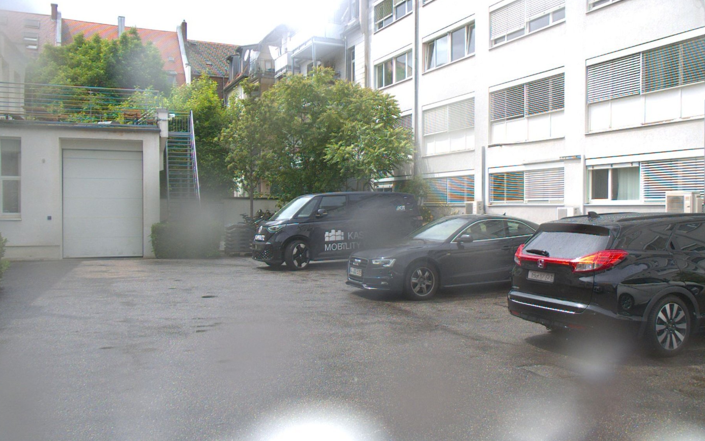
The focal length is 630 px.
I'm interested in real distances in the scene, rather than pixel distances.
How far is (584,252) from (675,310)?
1.08 meters

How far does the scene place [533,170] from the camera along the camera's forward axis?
22973 mm

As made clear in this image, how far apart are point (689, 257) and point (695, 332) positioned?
0.76 metres

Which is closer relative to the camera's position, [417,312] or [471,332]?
[471,332]

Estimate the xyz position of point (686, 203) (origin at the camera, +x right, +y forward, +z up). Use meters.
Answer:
(8.86, 16.57, 0.43)

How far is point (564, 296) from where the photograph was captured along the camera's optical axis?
6.74 m

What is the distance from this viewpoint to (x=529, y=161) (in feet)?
74.9

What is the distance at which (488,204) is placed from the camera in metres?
25.3

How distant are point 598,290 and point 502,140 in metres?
18.8

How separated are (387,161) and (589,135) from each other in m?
13.1

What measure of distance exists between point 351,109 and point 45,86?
3013cm

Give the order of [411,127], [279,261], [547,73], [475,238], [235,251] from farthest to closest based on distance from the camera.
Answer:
[411,127], [547,73], [235,251], [279,261], [475,238]

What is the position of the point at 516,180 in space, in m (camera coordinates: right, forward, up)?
(7.00, 26.78, 1.62)

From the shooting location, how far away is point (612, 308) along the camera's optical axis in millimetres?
5981

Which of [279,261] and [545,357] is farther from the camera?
[279,261]

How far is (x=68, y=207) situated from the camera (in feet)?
67.1

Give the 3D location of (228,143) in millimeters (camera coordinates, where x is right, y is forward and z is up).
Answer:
(-5582, 28498, 3310)

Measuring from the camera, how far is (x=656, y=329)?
6.49m

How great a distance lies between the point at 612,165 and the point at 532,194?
12.9 feet

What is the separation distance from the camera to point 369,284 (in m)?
10.8

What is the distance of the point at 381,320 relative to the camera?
350 inches

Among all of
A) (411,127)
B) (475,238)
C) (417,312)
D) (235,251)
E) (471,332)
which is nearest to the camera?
(471,332)

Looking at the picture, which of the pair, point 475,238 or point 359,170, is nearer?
point 475,238
